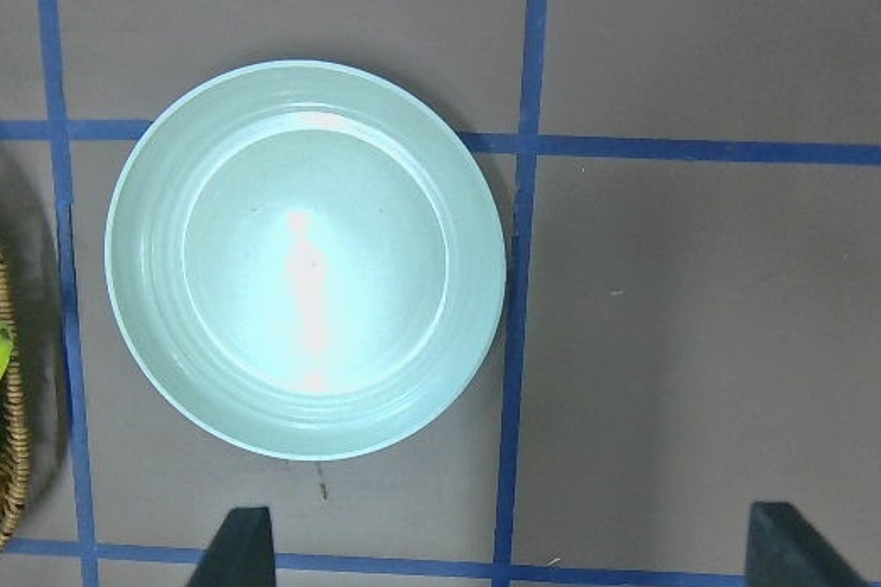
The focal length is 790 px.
* **breadth of the pale mint-green plate:** 0.196 m
